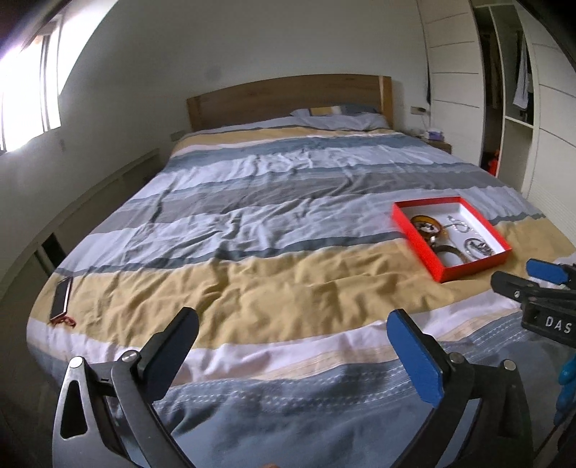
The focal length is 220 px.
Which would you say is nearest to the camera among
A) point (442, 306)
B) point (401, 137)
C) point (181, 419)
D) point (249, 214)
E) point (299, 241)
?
point (181, 419)

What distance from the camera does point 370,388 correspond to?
172 millimetres

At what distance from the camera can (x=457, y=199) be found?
0.431 meters

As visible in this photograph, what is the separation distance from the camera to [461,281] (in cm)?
27.5

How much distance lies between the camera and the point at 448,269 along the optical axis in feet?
0.915

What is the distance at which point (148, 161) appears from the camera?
1.672 meters

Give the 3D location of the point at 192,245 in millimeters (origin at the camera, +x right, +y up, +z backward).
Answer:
(-213, -1, -436)

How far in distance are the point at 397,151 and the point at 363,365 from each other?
1.019 m

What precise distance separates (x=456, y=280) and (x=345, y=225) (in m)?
0.245

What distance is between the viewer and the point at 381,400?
16.0 centimetres

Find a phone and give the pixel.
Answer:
(61,297)

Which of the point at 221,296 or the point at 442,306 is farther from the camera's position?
the point at 221,296

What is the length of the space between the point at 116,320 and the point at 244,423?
0.308 metres

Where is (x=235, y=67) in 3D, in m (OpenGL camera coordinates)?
(-0.498, 1.559, -1.431)

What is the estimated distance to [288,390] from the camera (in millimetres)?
176

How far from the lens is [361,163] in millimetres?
774

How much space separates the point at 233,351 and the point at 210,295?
0.359 ft

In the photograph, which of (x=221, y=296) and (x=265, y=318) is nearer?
(x=265, y=318)
